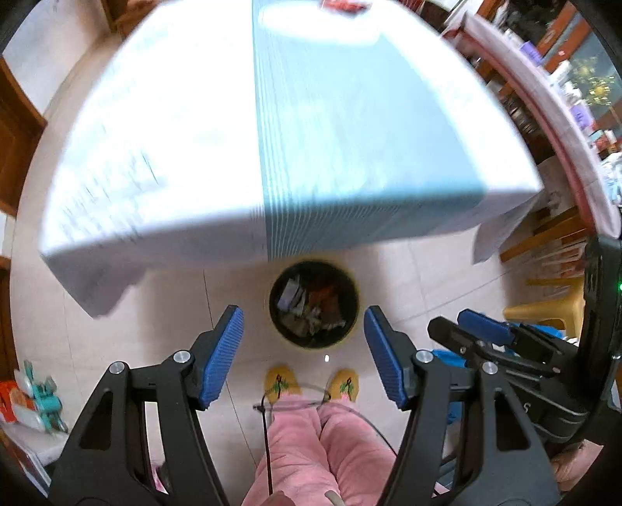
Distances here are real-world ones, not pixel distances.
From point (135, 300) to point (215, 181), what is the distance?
840 millimetres

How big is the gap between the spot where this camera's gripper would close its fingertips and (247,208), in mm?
80

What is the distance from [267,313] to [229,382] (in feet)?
0.94

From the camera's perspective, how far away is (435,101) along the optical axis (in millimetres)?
233

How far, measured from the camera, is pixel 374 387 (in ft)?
2.42

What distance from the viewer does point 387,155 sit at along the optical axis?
19.2 centimetres

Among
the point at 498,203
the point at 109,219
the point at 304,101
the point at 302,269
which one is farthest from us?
the point at 302,269

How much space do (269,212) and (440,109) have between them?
252 millimetres

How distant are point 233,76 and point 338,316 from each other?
2.046 ft

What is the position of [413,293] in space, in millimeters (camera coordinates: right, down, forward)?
(420, 185, 842)

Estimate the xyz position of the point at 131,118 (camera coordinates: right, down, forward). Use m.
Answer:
(-0.182, -0.133, 0.175)

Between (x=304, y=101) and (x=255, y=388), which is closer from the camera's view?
(x=304, y=101)

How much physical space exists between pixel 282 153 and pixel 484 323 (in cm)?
22.8

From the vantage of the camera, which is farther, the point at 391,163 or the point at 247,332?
the point at 247,332

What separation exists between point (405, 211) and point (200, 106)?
217 millimetres

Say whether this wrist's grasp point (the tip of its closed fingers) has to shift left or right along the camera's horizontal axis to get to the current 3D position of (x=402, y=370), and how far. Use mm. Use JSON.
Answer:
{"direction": "right", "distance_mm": 35}

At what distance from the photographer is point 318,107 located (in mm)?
198

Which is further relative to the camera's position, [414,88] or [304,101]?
[414,88]

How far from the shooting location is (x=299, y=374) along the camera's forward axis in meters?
0.73

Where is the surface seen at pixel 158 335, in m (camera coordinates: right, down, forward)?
(-0.531, 0.327, 0.707)

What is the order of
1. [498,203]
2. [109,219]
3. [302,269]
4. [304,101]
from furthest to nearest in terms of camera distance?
1. [302,269]
2. [498,203]
3. [304,101]
4. [109,219]

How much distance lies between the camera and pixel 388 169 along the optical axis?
18.8 cm

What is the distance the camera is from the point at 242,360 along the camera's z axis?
2.383ft

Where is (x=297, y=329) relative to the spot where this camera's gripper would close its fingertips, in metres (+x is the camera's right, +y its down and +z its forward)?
(-0.019, 0.207, 0.534)

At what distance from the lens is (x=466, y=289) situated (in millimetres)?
872

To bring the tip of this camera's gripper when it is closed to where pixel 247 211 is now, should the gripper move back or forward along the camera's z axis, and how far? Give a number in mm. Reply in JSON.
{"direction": "forward", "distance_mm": 33}

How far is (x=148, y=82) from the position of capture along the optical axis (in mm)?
192
